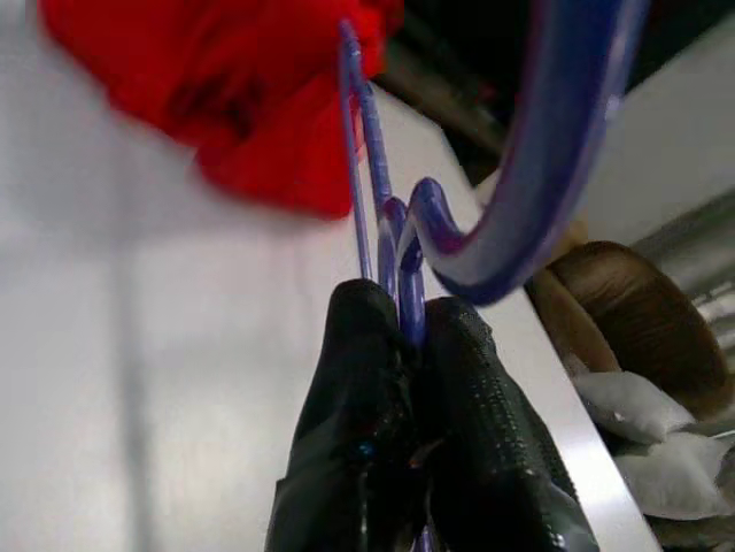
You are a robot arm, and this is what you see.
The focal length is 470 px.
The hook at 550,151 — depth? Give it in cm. Somewhere near 6.3 cm.
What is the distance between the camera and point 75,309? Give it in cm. Point 75,309 sits about 19.6 cm away.
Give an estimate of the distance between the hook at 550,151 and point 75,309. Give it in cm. Looks like 20.2 cm.
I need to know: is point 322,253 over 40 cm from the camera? no
